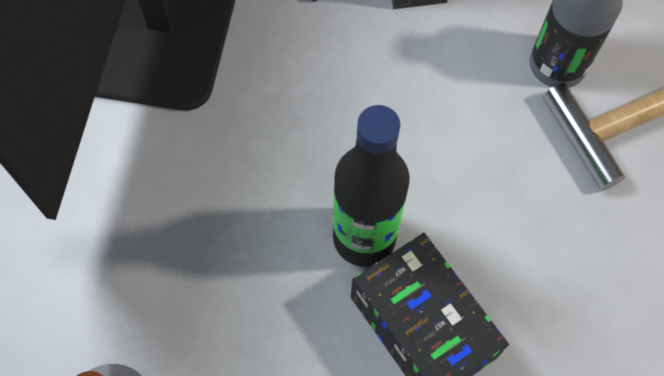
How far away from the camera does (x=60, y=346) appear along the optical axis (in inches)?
30.01

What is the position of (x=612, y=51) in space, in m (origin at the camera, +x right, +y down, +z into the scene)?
(0.292, -0.142, 0.887)

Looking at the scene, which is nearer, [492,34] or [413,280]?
[413,280]

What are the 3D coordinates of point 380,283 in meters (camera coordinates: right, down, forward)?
(0.042, 0.081, 0.724)

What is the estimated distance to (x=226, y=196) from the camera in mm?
820

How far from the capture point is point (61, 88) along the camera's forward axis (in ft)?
2.24

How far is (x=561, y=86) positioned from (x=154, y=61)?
0.41 m

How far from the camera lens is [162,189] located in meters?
0.82

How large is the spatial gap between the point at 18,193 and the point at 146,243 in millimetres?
136

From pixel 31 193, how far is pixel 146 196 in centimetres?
16.7

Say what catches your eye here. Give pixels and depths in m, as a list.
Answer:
- box (426,313): 0.715 m

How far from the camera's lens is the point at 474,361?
0.70 metres

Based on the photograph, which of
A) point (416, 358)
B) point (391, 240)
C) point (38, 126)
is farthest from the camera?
point (391, 240)

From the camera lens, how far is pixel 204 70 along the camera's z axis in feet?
2.83

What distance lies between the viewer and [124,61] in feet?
2.84

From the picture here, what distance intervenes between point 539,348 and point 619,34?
13.83 inches

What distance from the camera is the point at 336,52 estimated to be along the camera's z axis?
34.80 inches

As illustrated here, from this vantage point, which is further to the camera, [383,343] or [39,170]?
[383,343]
